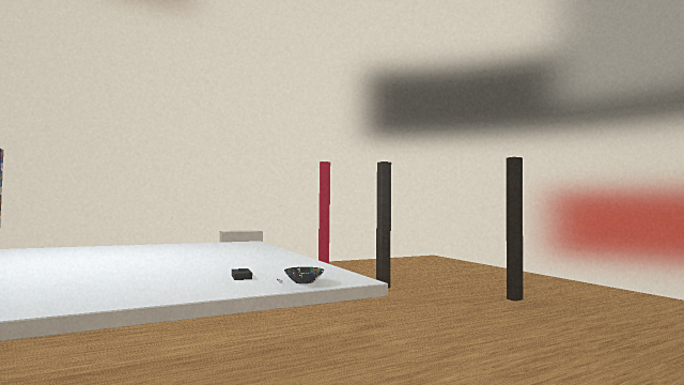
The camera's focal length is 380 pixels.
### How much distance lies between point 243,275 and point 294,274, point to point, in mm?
141

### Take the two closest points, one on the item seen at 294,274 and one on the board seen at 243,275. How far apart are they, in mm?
82

